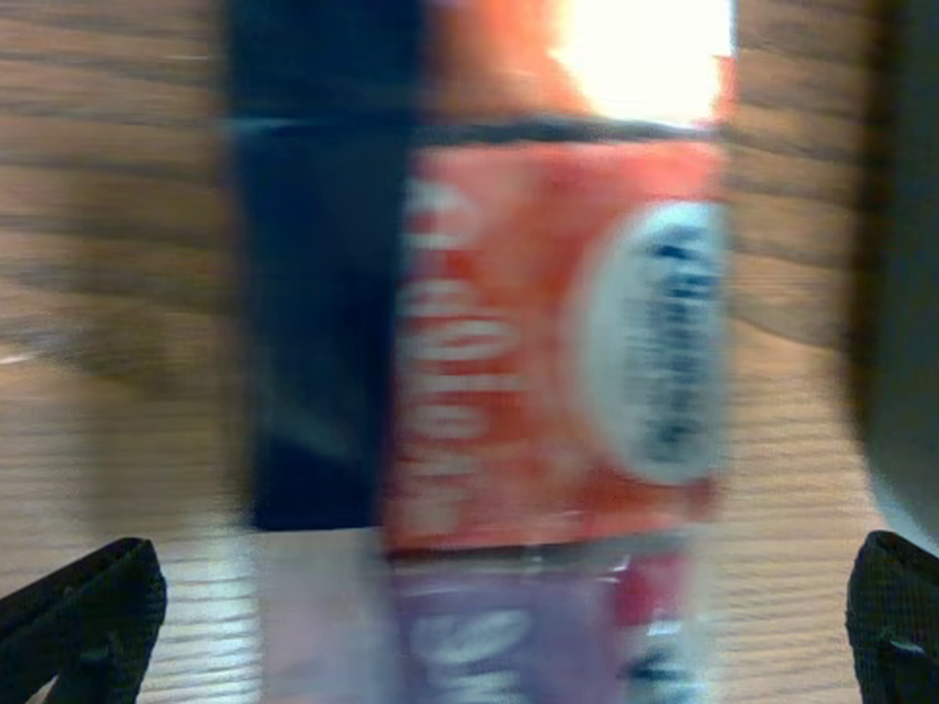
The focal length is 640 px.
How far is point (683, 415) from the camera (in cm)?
8.1
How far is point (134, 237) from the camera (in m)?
0.129
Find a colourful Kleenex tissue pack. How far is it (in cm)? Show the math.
Pixel: (478, 163)
Edge pixels: (243, 352), (720, 352)
Span in the image = 720 - 243 = 477 px
Real span ≈ 5.9 cm
Depth = focal length · real span / span in the image = 640 · 5.9 / 477 = 7.9 cm
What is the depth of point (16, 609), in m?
0.070
